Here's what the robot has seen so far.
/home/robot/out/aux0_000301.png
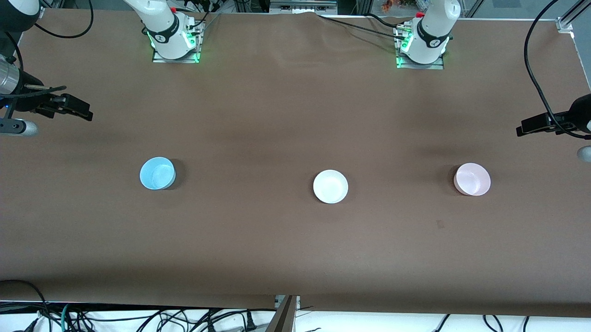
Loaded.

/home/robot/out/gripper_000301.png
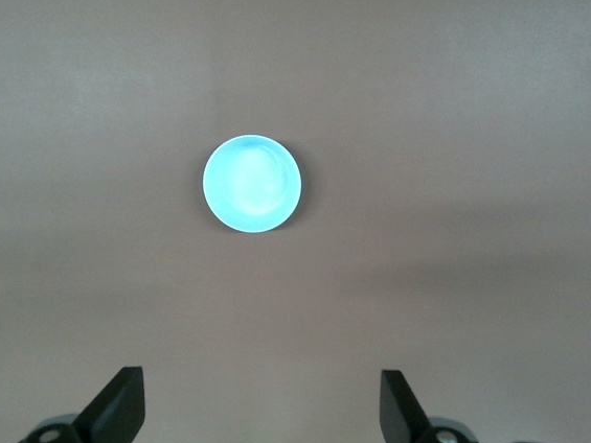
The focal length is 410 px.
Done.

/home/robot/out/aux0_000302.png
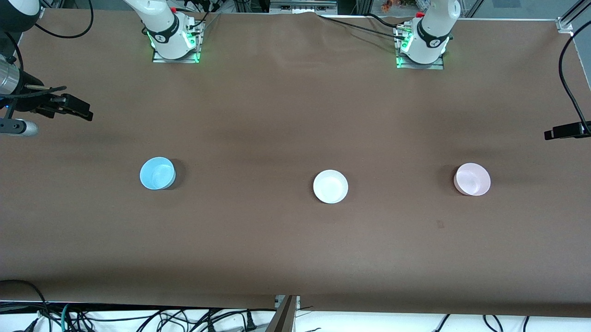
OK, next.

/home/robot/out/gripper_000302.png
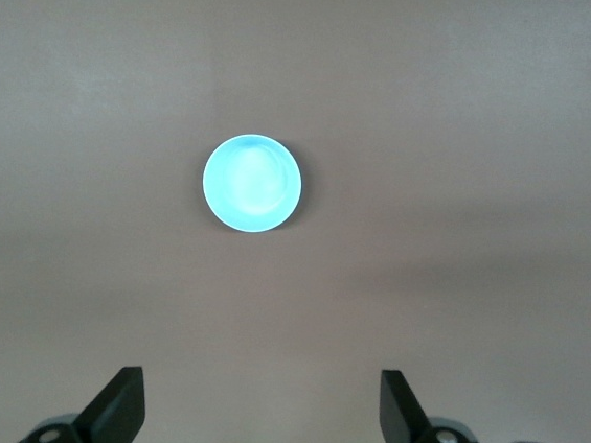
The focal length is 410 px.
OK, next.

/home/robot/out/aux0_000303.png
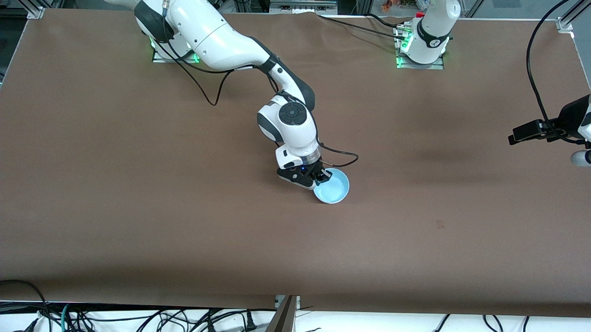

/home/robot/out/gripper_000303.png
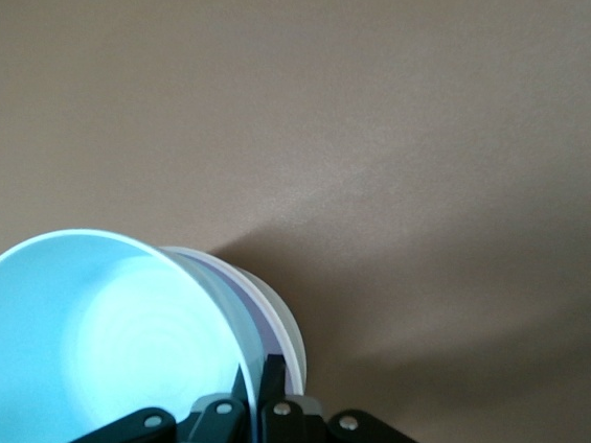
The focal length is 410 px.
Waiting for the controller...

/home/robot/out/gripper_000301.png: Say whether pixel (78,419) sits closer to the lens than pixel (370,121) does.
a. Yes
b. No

a. Yes

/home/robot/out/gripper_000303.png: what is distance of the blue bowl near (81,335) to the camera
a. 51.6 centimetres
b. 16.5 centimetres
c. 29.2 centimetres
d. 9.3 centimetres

b. 16.5 centimetres

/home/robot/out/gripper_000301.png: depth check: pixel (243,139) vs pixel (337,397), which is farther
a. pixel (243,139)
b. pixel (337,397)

b. pixel (337,397)

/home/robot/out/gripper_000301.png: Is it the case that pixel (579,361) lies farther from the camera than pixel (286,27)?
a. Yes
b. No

a. Yes

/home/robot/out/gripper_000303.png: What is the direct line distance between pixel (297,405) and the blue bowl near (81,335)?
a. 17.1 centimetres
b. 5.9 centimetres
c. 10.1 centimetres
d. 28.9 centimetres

c. 10.1 centimetres

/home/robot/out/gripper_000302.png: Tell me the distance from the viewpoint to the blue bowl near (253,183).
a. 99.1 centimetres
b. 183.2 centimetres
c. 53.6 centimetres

c. 53.6 centimetres

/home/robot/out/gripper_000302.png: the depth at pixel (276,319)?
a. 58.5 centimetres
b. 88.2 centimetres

a. 58.5 centimetres

